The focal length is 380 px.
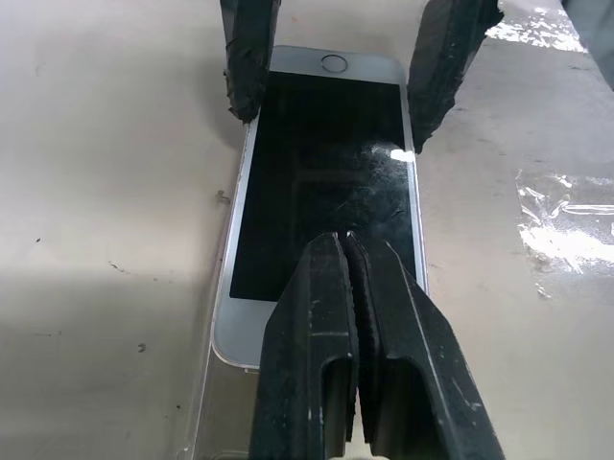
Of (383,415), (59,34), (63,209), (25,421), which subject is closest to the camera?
(383,415)

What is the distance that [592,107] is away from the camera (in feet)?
0.567

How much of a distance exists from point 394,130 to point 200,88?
0.252ft

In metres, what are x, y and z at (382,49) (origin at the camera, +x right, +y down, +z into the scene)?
(0.035, -0.085, 0.175)

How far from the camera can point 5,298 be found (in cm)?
10.0

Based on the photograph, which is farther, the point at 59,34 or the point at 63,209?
the point at 59,34

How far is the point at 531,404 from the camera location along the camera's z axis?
10.0 centimetres

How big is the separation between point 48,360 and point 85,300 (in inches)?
0.66

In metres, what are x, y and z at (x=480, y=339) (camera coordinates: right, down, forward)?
(0.050, 0.031, 0.108)

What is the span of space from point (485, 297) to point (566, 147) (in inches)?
3.44

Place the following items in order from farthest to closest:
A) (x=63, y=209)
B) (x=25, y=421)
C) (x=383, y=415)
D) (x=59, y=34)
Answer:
(x=59, y=34) → (x=63, y=209) → (x=25, y=421) → (x=383, y=415)

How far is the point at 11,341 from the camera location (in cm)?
9.4

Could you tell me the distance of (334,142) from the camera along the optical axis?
12.6 centimetres

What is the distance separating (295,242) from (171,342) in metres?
0.042

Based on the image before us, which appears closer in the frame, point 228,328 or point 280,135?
point 228,328

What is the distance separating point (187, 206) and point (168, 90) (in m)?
0.055

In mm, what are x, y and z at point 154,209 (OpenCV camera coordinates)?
(-48, -7, 119)

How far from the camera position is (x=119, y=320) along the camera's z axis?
10.0 cm

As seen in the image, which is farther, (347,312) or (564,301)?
(564,301)

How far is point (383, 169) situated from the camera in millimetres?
123

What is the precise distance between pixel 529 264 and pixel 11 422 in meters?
0.149

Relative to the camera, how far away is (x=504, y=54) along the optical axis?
18.9 centimetres

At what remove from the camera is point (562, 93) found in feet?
0.579
